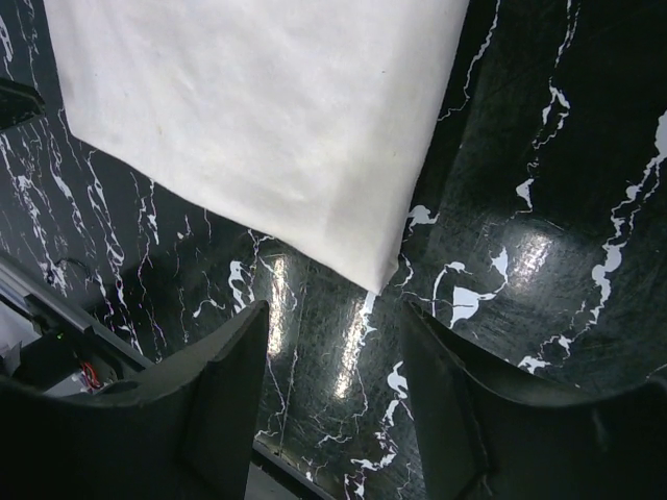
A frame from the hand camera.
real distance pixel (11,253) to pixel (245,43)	535mm
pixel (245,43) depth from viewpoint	178mm
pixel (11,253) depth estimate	533mm
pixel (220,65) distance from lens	188mm
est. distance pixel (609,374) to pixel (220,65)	222mm
